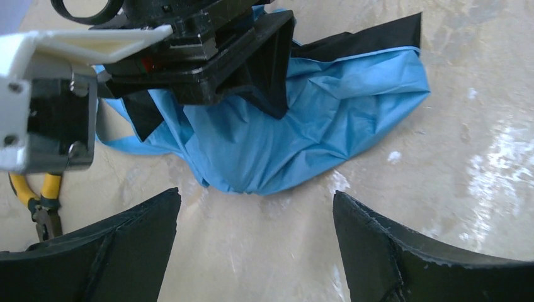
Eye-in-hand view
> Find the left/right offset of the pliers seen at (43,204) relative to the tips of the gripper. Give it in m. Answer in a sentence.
The lateral offset of the pliers seen at (43,204) from the gripper fingertips is 0.249 m to the left.
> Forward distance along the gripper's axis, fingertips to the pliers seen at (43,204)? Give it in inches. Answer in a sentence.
The axial distance from the jaws to the pliers seen at (43,204) is 3.1 in.
